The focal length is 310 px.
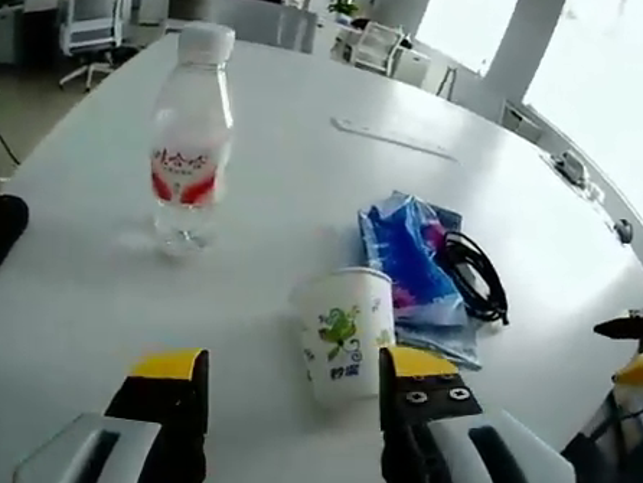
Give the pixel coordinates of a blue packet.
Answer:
(405, 253)

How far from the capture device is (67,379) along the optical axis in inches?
5.09

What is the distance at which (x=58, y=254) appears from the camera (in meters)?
0.181

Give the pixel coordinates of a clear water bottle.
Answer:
(186, 143)

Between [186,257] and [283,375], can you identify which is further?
[186,257]

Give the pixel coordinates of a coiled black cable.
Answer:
[473, 278]

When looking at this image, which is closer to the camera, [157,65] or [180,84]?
[180,84]

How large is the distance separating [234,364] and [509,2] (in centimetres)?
388.0

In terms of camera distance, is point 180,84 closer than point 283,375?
Yes

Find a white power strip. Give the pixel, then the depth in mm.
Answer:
[394, 139], 548 mm

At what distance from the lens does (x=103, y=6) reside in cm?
131.7

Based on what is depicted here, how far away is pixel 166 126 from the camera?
0.487 ft

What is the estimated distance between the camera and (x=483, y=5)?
239.2 centimetres

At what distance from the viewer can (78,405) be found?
12.3 cm

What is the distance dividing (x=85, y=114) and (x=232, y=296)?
0.362 meters

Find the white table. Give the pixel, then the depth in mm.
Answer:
[257,186], 322 mm

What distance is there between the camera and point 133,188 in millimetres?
259

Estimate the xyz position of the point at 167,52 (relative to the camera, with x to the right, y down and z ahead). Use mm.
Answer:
(-375, -467, 580)

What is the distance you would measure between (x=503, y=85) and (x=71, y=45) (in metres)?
3.898

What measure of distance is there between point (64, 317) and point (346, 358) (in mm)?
195

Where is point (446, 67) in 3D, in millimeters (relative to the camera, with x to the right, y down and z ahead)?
(1610, -2117, 3121)

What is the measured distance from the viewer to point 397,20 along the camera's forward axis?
12.640 ft

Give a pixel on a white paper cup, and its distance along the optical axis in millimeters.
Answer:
(343, 333), 171 millimeters
